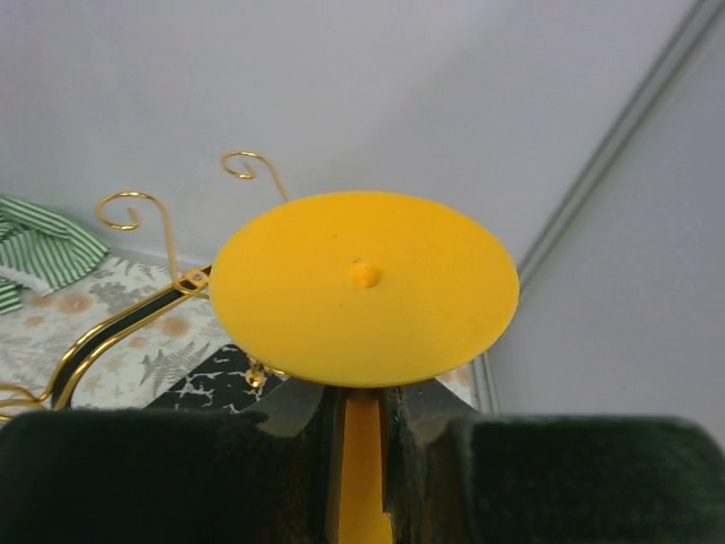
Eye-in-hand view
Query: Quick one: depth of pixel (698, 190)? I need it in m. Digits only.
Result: 0.449
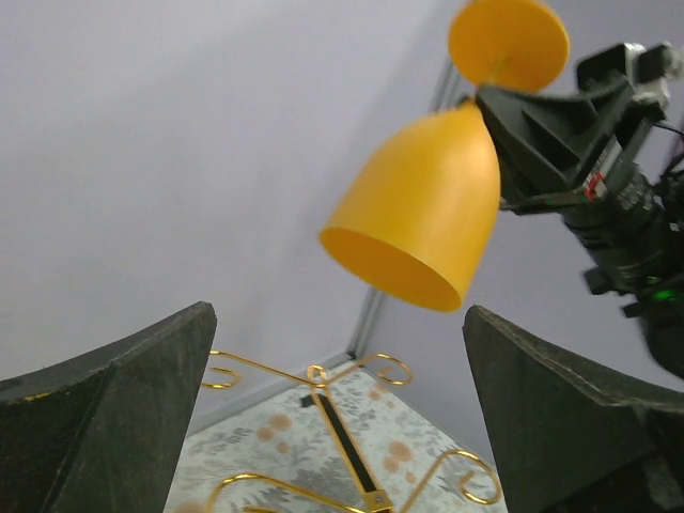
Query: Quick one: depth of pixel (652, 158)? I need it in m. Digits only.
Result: 0.605
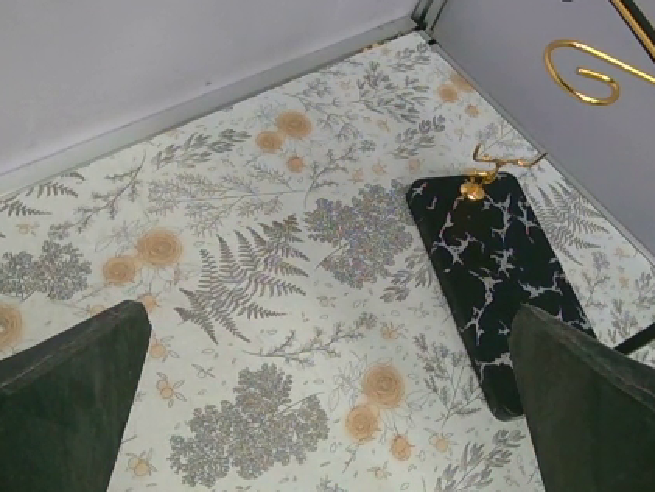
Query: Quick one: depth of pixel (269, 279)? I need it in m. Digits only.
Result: 0.569
